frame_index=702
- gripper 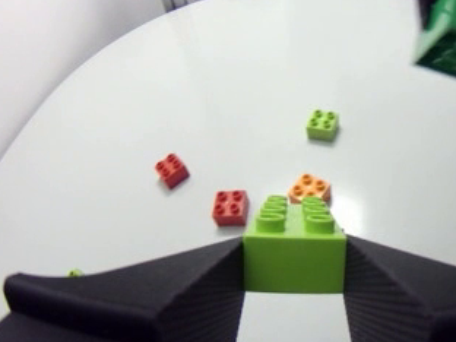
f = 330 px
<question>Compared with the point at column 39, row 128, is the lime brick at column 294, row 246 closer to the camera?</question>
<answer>yes</answer>
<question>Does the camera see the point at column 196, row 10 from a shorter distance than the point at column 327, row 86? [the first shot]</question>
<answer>no</answer>
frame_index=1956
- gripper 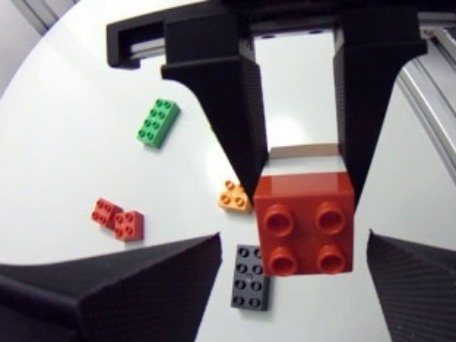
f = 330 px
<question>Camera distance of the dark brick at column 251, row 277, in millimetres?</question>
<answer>303</answer>
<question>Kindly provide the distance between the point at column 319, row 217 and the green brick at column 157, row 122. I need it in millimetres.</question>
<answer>356</answer>
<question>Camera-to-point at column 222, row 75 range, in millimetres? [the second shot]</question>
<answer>113</answer>
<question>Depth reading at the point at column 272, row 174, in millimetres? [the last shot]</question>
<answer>120</answer>
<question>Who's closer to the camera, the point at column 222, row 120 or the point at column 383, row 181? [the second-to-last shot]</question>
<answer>point at column 383, row 181</answer>
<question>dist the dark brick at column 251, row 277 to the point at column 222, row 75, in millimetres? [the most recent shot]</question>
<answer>232</answer>
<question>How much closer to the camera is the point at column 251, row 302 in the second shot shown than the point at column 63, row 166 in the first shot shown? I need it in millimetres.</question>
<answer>212</answer>
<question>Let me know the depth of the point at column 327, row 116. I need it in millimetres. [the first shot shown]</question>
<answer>371</answer>
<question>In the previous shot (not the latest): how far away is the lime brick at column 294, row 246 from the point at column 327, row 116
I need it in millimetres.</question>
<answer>306</answer>
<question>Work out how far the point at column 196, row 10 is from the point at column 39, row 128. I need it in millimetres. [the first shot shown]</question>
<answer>497</answer>
